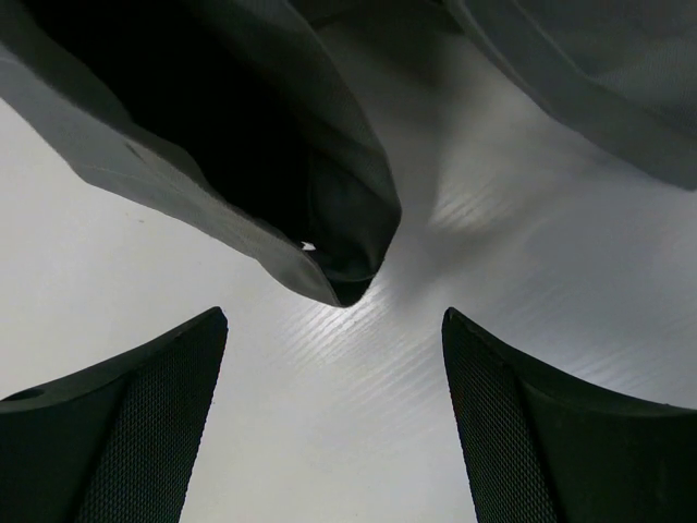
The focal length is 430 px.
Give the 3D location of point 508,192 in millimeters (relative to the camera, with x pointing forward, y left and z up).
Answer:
(199, -74, 34)

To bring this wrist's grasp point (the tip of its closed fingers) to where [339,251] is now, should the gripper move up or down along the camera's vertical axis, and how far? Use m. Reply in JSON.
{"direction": "up", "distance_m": 0.022}

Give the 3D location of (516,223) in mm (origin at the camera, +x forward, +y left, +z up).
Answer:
(200, -79, 20)

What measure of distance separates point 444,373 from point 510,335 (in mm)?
39

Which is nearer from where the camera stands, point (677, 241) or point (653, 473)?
point (653, 473)

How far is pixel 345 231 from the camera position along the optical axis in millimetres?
164

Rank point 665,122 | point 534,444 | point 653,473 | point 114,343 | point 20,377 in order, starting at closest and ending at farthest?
point 653,473, point 534,444, point 665,122, point 114,343, point 20,377

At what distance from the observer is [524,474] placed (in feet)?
0.254

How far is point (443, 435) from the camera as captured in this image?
0.740ft

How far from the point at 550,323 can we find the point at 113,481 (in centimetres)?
18.5

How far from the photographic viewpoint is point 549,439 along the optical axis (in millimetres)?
68

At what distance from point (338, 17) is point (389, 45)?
0.104ft

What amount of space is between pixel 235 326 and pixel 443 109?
171mm

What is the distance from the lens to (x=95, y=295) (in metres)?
0.303

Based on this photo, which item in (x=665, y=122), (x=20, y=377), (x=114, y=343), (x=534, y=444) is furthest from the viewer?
(x=20, y=377)

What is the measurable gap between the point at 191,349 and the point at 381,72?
0.164 m

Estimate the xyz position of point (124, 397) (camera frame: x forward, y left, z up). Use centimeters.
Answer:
(8.2, 4.3, -2.5)

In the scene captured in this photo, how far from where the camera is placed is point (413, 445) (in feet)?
0.763

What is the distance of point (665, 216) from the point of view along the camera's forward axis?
0.179 metres

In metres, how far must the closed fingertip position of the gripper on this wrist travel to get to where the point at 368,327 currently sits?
0.087

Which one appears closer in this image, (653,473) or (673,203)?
(653,473)

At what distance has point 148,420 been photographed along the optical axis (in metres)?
0.092

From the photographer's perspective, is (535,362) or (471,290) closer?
(535,362)

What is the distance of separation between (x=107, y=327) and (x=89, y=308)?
20 mm

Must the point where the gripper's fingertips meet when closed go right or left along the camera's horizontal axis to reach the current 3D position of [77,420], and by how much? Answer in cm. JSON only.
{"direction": "left", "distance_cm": 3.8}

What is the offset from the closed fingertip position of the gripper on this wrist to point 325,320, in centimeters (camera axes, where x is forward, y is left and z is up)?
(9.3, 0.7, -1.4)

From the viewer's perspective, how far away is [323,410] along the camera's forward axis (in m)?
0.249
